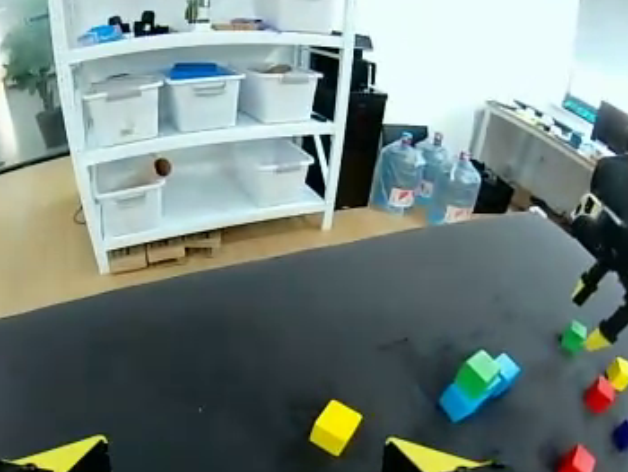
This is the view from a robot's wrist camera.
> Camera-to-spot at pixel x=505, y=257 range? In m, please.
Around 0.60 m
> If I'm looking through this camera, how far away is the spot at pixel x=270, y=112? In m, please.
Around 1.51 m
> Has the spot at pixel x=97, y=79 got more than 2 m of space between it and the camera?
No
